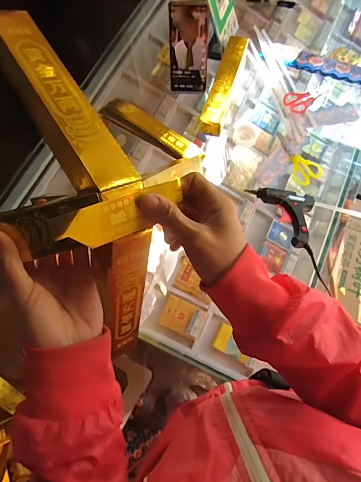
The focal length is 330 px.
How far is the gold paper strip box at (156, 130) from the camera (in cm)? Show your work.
Opposite edges: (107, 104), (202, 158)
Physical span ≈ 22.3 cm
Apparent span = √((202 − 107)² + (158 − 104)²) = 109 px
Distance from the camera = focal length × physical span ÷ apparent span = 330 × 22.3 ÷ 109 = 67.5 cm
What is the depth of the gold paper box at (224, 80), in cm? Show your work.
Opposite edges: (240, 37), (207, 135)
Physical span ≈ 21.4 cm
Apparent span = √((240 − 207)² + (135 − 37)²) = 103 px
Distance from the camera = focal length × physical span ÷ apparent span = 330 × 21.4 ÷ 103 = 68.6 cm
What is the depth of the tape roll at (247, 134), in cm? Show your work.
Opposite edges: (232, 135), (258, 135)
Physical span ≈ 5.3 cm
Apparent span = 258 − 232 = 26 px
Distance from the camera = focal length × physical span ÷ apparent span = 330 × 5.3 ÷ 26 = 67.3 cm
